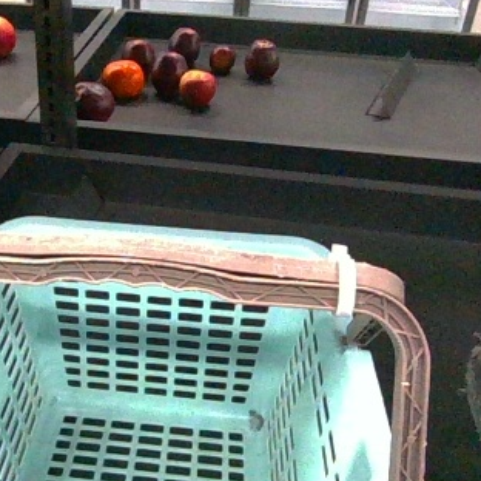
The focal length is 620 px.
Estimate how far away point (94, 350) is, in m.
0.567
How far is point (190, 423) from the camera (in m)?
0.575
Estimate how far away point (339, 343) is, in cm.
40.8
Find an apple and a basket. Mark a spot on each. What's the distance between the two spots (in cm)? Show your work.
Apple: pixel (199, 85), depth ~ 123.3 cm
Basket: pixel (176, 415), depth ~ 58.1 cm
Gap across the image ~ 45.4 cm
Depth gap = 123.3 - 58.1 = 65.2 cm
Total distance = sqrt(gap across the image**2 + depth gap**2) = sqrt(45.4**2 + 65.2**2) = 79.4 cm
